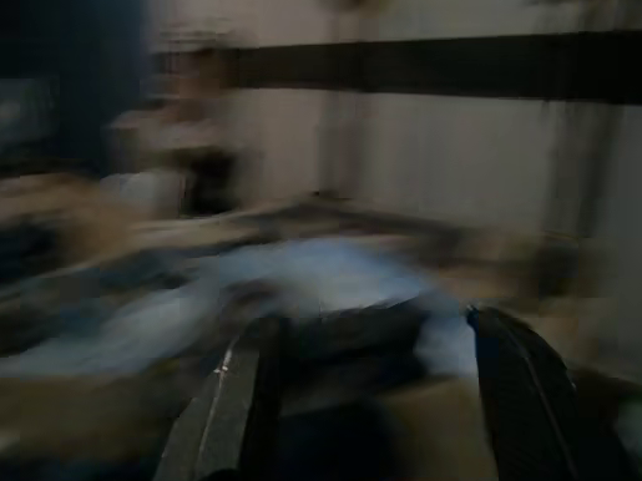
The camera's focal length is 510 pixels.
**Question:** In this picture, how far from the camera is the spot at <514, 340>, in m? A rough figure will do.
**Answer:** 0.09 meters.

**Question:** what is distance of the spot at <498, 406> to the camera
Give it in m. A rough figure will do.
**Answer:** 0.09 meters.

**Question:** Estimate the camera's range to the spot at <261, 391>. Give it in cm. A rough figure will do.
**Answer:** 8 centimeters.

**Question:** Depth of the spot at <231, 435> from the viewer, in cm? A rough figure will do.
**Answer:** 7 centimeters.

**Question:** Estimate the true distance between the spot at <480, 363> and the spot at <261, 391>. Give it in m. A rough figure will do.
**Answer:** 0.05 meters.

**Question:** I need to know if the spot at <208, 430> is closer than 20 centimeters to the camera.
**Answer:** Yes.

